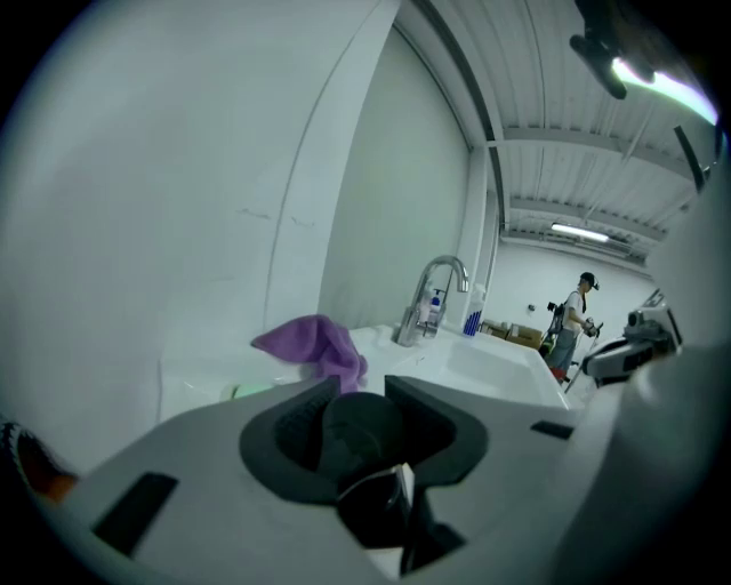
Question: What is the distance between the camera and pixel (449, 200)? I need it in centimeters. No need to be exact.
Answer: 115

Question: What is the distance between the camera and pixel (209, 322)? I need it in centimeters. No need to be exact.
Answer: 18

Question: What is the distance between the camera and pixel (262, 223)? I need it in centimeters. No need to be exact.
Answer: 21

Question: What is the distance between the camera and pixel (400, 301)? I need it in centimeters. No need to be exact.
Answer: 90

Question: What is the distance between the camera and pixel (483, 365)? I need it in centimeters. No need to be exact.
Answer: 55

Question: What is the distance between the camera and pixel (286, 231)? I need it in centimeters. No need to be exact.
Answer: 24

